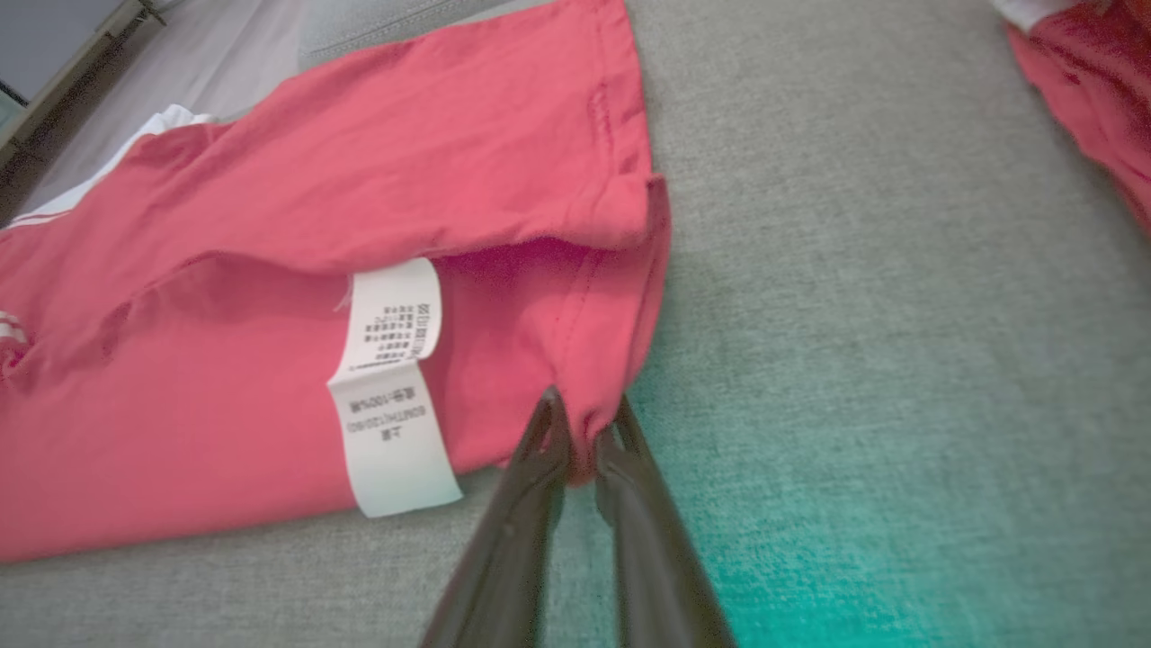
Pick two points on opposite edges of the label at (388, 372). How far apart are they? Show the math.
True span ≈ 6.2 cm
Edges: (378, 270), (402, 512)
Span in pixels = √((402 - 378)² + (512 - 270)²) = 243 px
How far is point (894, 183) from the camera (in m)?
0.114
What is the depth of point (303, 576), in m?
0.107
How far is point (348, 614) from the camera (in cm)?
10.1
